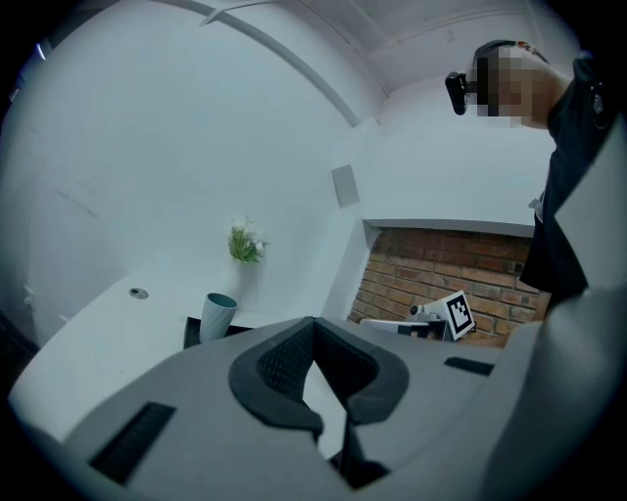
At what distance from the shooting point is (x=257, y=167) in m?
0.540

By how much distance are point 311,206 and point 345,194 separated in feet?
0.717

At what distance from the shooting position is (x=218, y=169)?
45.3 centimetres

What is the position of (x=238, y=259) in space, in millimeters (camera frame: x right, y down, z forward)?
(-235, 32, 434)

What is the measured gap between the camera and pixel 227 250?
20.24 inches

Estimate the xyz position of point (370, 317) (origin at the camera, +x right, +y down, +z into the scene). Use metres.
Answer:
(0.283, 0.336, 0.667)

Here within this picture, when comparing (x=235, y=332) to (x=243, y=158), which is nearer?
(x=235, y=332)

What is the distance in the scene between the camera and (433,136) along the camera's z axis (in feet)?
1.875

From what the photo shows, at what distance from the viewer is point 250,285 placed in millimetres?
591

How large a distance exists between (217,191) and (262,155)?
0.788 feet

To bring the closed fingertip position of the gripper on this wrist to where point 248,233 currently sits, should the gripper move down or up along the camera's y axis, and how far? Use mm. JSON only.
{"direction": "up", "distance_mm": 108}

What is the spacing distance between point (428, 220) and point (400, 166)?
37.8 cm

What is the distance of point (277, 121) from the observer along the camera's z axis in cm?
54.9

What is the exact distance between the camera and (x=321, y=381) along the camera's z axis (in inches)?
13.23

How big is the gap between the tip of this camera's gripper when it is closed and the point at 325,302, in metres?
0.597

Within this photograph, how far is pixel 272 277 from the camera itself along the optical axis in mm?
650

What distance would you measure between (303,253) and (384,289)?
44.2 centimetres

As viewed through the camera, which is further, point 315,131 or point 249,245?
point 315,131

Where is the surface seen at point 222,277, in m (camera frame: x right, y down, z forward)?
(-0.296, 0.091, 0.435)

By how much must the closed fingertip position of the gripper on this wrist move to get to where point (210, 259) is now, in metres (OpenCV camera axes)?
(-0.388, -0.016, 0.369)

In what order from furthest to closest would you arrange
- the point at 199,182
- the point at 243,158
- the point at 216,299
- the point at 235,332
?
the point at 243,158 > the point at 199,182 > the point at 235,332 > the point at 216,299

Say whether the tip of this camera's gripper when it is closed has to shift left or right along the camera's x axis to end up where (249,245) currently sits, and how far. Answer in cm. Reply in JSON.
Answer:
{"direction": "left", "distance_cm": 22.0}

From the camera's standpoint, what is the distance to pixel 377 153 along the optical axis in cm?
81.5

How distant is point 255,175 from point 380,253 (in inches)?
28.33

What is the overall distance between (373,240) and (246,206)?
680mm

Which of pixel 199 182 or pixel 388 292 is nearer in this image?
pixel 199 182

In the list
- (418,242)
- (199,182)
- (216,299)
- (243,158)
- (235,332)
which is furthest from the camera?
(418,242)
